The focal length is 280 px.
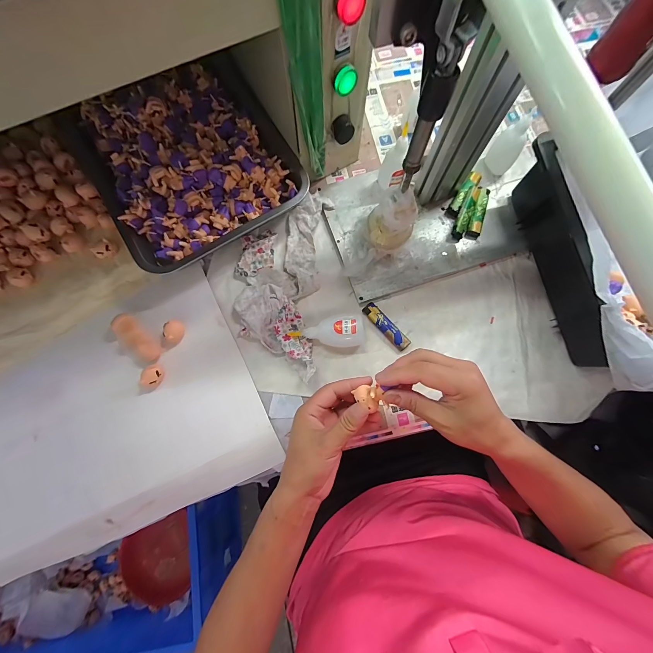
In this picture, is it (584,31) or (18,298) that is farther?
(584,31)

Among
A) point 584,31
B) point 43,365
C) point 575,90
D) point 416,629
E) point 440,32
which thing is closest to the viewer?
point 575,90

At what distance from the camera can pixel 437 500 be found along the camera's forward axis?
1.234 feet

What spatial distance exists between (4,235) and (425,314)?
60.2cm

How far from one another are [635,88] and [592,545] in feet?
1.52

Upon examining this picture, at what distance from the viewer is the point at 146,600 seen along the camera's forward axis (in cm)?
77.8

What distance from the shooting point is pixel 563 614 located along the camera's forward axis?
0.21 m

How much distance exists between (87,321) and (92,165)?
229mm

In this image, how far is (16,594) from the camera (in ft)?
2.41

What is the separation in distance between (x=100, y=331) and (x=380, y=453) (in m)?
0.52

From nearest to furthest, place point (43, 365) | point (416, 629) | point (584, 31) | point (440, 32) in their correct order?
point (440, 32) < point (416, 629) < point (43, 365) < point (584, 31)

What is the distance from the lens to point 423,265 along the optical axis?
417mm

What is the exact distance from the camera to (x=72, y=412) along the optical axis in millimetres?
376

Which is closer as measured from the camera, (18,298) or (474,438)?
(474,438)

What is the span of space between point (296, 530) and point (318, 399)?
0.430ft

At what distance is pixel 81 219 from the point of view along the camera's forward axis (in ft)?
1.33

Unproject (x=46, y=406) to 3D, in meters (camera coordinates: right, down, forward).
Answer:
(-0.372, 0.107, 0.378)

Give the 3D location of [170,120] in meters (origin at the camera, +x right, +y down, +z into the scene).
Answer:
(-0.235, -0.309, 0.428)

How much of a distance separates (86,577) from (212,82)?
4.062ft

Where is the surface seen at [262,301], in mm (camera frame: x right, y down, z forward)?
(-90, -35, 402)

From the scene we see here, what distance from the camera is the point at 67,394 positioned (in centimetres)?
37.6

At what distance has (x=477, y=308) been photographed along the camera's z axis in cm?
41.6
